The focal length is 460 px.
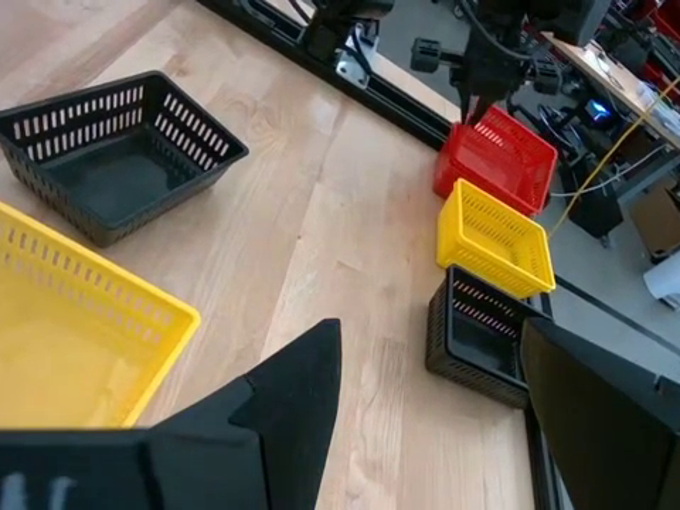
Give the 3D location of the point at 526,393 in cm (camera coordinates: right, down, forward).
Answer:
(18.3, 13.5, 43.0)

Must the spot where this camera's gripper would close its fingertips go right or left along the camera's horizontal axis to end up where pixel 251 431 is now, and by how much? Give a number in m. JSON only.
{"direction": "left", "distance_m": 0.033}

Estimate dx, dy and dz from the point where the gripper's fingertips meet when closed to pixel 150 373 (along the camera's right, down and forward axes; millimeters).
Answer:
(-141, 56, 195)

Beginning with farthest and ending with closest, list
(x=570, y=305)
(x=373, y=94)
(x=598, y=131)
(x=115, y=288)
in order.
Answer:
(x=598, y=131), (x=570, y=305), (x=373, y=94), (x=115, y=288)

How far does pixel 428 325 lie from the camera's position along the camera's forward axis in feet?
1.58

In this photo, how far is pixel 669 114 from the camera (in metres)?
2.34

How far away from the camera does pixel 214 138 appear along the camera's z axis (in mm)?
429

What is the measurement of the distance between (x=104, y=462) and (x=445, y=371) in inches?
17.06

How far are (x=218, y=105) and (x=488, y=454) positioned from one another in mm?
460

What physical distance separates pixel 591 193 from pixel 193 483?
322.7cm

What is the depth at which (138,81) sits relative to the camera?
411 millimetres

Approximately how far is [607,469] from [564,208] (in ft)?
10.25

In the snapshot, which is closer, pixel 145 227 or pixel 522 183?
pixel 145 227

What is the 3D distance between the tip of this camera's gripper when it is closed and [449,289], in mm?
356

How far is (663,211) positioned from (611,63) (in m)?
1.38

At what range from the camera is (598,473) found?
0.07m

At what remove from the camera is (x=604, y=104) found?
10.922 ft

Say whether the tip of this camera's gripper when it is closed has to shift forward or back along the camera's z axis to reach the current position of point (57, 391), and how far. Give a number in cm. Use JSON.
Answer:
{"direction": "forward", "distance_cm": 19.2}

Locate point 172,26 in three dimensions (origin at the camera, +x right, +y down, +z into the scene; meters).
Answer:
(-0.195, -0.268, 0.558)

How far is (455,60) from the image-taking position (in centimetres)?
52.5

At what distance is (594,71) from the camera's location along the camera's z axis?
2.16m

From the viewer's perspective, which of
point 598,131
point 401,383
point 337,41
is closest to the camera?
point 401,383

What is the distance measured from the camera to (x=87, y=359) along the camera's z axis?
31.7 centimetres

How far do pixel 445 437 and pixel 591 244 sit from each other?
2821 millimetres

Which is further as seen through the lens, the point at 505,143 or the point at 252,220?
the point at 505,143

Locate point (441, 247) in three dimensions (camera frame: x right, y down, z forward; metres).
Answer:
(0.124, -0.009, 0.550)

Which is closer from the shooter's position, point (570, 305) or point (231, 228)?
point (231, 228)
